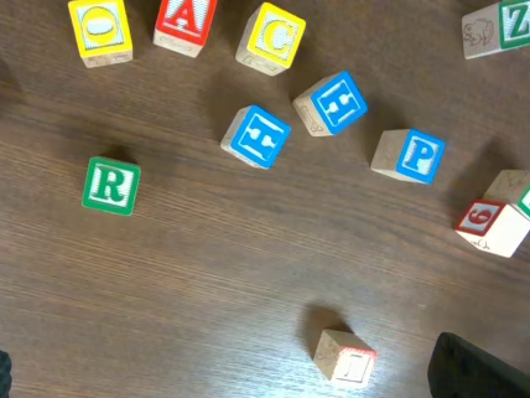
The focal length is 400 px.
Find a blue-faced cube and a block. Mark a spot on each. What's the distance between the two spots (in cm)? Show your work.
Blue-faced cube: pixel (332, 104), depth ≈ 25.5 cm
Block: pixel (274, 29), depth ≈ 24.0 cm
Difference in the image plane ≈ 5.7 cm
Depth difference = 25.5 - 24.0 = 1.5 cm
Distance = √(difference in the image plane² + depth difference²) = √(5.7² + 1.5²) = 5.9 cm
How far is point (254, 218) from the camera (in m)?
0.291
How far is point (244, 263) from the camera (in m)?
0.296
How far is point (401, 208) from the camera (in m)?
0.310
